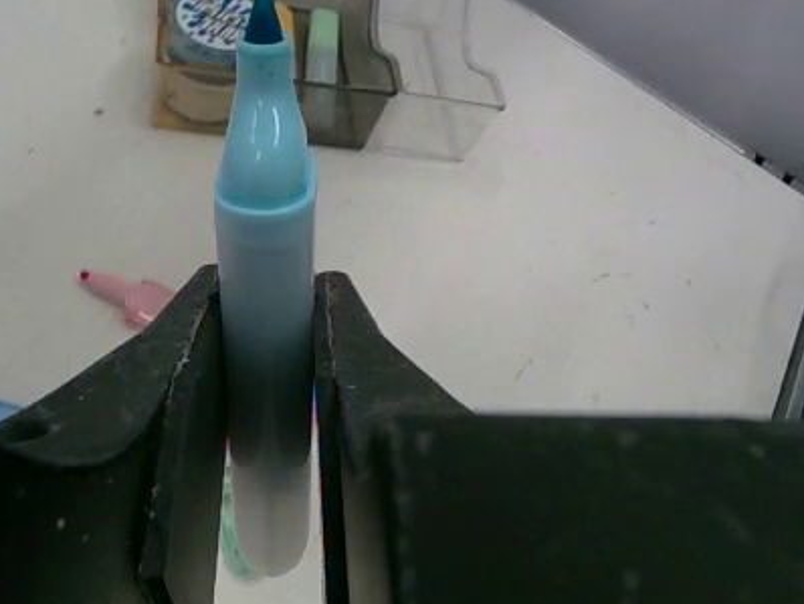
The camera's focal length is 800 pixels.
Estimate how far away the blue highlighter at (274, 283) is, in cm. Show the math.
Real size: about 1.3 cm
Edge pixels: (221, 283), (312, 283)
Apparent size = 312 - 221 = 91 px
Distance = focal length * real size / apparent size = 800 * 1.3 / 91 = 11.4 cm
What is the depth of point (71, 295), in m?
0.454
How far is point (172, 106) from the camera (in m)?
0.539
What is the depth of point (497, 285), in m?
0.540
